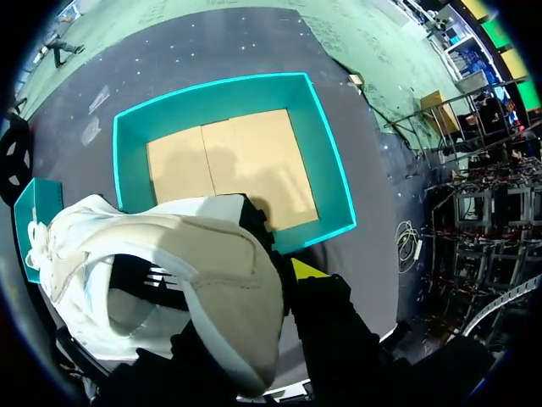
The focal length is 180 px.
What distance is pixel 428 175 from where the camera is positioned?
5.329ft

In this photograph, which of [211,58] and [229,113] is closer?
[229,113]

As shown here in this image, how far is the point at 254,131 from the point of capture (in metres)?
0.39

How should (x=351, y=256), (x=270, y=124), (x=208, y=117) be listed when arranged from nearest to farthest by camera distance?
1. (x=208, y=117)
2. (x=270, y=124)
3. (x=351, y=256)

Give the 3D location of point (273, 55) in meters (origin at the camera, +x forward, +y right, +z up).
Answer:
(1.282, -0.019, 1.275)

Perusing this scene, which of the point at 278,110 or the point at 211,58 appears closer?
the point at 278,110

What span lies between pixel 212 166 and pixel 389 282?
2.109 ft

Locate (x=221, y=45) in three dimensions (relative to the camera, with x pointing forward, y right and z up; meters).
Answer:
(1.160, -0.490, 1.365)

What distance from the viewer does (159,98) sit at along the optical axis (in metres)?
0.23

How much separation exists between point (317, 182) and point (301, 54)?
1.67 m

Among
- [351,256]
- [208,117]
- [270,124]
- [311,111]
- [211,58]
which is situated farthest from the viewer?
[211,58]

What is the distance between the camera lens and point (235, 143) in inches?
14.95

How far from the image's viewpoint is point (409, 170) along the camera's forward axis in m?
1.55

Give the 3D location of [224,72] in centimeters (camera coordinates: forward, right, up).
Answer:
(116.3, -40.5, 98.7)

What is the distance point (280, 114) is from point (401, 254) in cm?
186.3

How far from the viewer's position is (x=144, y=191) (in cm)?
29.2

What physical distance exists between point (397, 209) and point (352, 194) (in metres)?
1.43

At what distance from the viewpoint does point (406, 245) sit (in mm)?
1475

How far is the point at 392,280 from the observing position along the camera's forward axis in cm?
47.3

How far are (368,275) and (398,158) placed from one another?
158.4 centimetres

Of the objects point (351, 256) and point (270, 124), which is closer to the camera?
point (270, 124)

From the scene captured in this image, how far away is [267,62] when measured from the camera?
4.139ft

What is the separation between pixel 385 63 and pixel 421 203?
1974 mm
